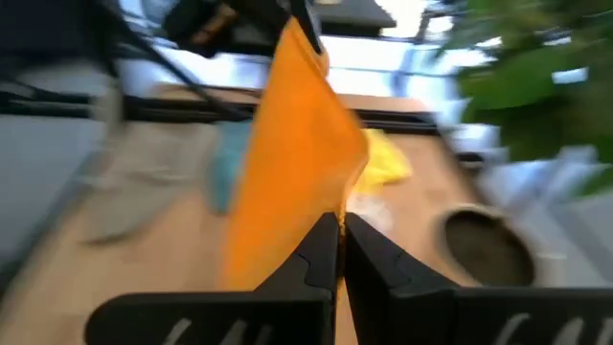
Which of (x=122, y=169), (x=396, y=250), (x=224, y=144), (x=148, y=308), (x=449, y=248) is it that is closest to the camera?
(x=148, y=308)

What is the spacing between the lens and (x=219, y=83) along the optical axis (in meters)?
0.838

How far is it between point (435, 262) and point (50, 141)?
72.1cm

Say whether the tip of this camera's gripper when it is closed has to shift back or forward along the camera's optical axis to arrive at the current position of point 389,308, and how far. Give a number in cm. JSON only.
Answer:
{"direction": "back", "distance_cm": 5.0}

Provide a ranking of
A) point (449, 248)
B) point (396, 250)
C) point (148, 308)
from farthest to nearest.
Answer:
point (449, 248) > point (396, 250) > point (148, 308)

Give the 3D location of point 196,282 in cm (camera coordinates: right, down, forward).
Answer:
(-15.9, 15.2, 43.2)

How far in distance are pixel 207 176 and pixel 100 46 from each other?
32.5cm

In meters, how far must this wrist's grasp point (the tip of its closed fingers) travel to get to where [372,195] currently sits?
0.502

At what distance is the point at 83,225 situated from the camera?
47.5 cm

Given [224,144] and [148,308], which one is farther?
[224,144]

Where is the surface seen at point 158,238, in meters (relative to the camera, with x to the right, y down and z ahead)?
(-0.235, 0.100, 0.477)

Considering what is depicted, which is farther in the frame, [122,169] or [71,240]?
[122,169]

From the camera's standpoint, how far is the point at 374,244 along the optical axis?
0.260ft

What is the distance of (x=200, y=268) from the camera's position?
0.448m

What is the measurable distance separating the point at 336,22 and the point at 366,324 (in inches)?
38.83

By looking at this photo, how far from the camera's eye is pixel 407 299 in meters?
0.053

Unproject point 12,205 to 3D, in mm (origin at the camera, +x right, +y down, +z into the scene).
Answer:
(-468, 51, 484)

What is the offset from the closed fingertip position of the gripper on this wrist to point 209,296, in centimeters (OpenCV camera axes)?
(-2.2, -0.4, -7.3)

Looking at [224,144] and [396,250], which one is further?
[224,144]

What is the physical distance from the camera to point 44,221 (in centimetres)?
47.0

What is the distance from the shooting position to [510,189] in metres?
0.650

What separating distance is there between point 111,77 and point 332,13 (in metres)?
0.626

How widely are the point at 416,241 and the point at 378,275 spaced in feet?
1.656

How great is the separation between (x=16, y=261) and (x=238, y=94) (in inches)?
21.65

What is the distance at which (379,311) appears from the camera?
0.212 feet

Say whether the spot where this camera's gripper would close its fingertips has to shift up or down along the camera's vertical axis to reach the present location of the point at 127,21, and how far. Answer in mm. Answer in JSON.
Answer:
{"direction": "up", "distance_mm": 303}

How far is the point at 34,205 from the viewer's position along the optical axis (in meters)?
0.489
